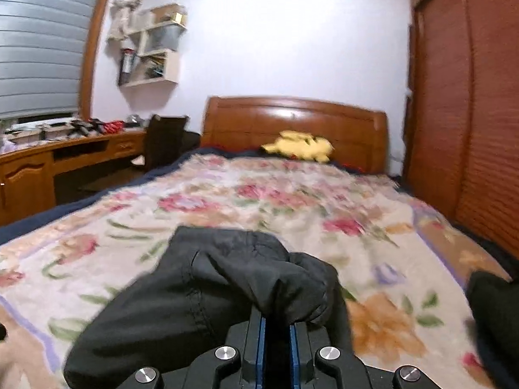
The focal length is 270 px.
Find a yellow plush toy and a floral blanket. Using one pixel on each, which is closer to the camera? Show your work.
Yellow plush toy: at (300, 145), depth ≈ 169.1 cm
Floral blanket: at (403, 265), depth ≈ 46.6 cm
Depths: 46.6 < 169.1
Closer to the camera: floral blanket
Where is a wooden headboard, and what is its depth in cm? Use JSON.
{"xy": [237, 123], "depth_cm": 191.7}
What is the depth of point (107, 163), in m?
1.526
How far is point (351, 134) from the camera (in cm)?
183.7
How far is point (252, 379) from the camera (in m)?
0.069
